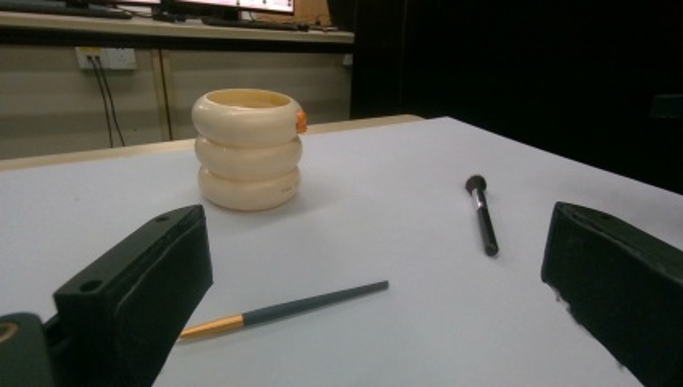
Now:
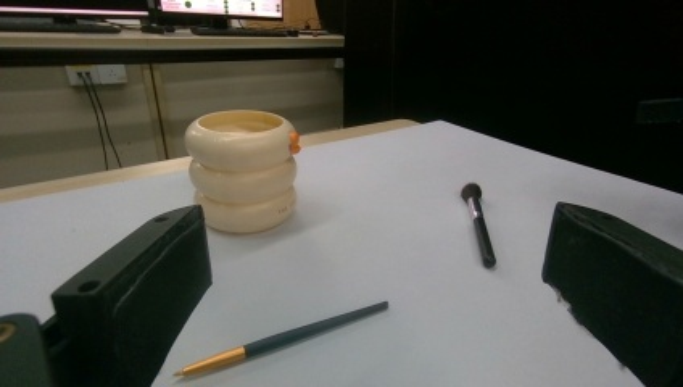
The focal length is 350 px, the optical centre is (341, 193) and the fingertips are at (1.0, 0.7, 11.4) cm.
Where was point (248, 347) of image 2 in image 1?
[247, 315]
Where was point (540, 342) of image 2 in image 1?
[540, 330]
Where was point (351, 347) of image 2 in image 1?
[350, 322]
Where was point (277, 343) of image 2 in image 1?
[275, 314]
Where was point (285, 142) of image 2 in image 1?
[292, 121]
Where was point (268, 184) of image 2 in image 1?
[273, 162]
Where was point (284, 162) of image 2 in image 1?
[290, 140]
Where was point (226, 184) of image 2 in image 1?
[231, 160]
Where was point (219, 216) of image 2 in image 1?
[223, 192]
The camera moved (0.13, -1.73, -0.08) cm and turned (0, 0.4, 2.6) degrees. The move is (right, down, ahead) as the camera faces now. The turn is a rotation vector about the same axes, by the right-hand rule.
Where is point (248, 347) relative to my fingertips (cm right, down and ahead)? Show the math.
Match in image 1: (247, 315)
Lens distortion: small
With the camera's turn undone = (247, 315) rotated by (0, -0.4, -2.6) degrees = (250, 319)
Disparity in y = 319 - 347 = -28 px
Pixels from centre = 319 - 193 = 126 px
Depth = (focal length * move down - pixels from centre * move ahead) / disparity = (350 * (-1.73) - 126 * (-0.08)) / (-28) = (-605.5 - (-10.08)) / (-28) = -595.42 / (-28) = 21.3 cm
Right of the camera = (x - centre x) * depth / focal length = (248 - 341) * 21.3 / 350 = -5.7 cm
Down from the camera = (y - centre y) * depth / focal length = (347 - 193) * 21.3 / 350 = 9.4 cm
From the fingertips = (right, down, depth) - fingertips = (-5.7, 9.4, 21.3) - (1.0, 0.7, 11.4) = (-6.7, 8.7, 9.9) cm
Between the fingers? no
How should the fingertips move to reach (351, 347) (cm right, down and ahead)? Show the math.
Match in image 1: (350, 322)
Lens distortion: small
With the camera's turn undone = (350, 322) rotated by (0, -0.4, -2.6) degrees = (353, 321)
Disparity in y = 321 - 347 = -26 px
Pixels from centre = 321 - 193 = 128 px
Depth = (focal length * move down - pixels from centre * move ahead) / disparity = (350 * (-1.73) - 128 * (-0.08)) / (-26) = (-605.5 - (-10.24)) / (-26) = -595.26 / (-26) = 22.9 cm
Right of the camera = (x - centre x) * depth / focal length = (351 - 341) * 22.9 / 350 = 0.7 cm
Down from the camera = (y - centre y) * depth / focal length = (347 - 193) * 22.9 / 350 = 10.1 cm
From the fingertips = (right, down, depth) - fingertips = (0.7, 10.1, 22.9) - (1.0, 0.7, 11.4) = (-0.3, 9.4, 11.5) cm
Between the fingers? no
